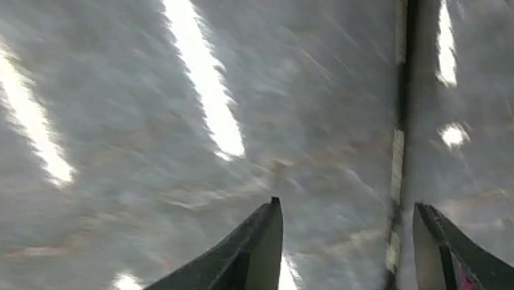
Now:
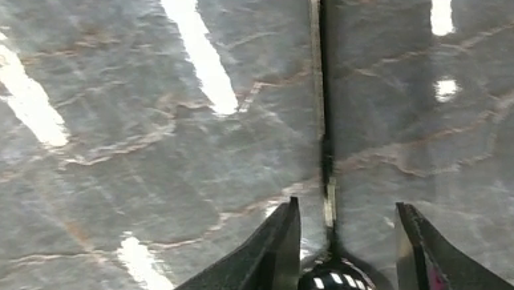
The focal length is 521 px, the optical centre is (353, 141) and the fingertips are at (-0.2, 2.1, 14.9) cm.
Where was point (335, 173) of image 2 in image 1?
[400, 224]
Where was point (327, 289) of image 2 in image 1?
out of view
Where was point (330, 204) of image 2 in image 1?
[391, 250]
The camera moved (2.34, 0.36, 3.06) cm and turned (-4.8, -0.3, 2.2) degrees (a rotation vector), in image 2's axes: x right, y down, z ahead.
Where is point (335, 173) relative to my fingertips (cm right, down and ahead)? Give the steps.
Match in image 1: (400, 224)
Lens distortion: small
Without the rotation = (400, 224) rotated by (4.8, 0.3, -2.2) degrees = (405, 178)
Disparity in x = 405 − 335 = 70 px
Pixels from centre = 405 − 353 = 52 px
Depth = (focal length × move right − pixels from centre × move ahead) / disparity = (521 × 2.34 − 52 × 3.06) / 70 = (1219.14 − 159.12) / 70 = 1060.02 / 70 = 15.1 cm
Right of the camera = (x − centre x) × depth / focal length = (335 − 353) × 15.1 / 521 = -0.5 cm
Down from the camera = (y − centre y) × depth / focal length = (173 − 141) × 15.1 / 521 = 0.9 cm
From the fingertips = (right, down, depth) − fingertips = (-0.5, 0.9, 15.1) − (-0.2, 2.1, 14.9) = (-0.3, -1.2, 0.2) cm
Would the fingertips close on that exact spot? maybe
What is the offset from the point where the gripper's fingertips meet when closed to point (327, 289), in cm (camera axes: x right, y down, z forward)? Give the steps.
Match in image 1: out of view, so can't triangulate
Estimated depth ≈ 17.4 cm
Right of the camera = (x − centre x) × depth / focal length = (327 − 353) × 17.4 / 521 = -0.9 cm
Down from the camera = (y − centre y) × depth / focal length = (289 − 141) × 17.4 / 521 = 4.9 cm
From the fingertips = (right, down, depth) − fingertips = (-0.9, 4.9, 17.4) − (-0.2, 2.1, 14.9) = (-0.7, 2.8, 2.5) cm
Would the fingertips close on that exact spot? no
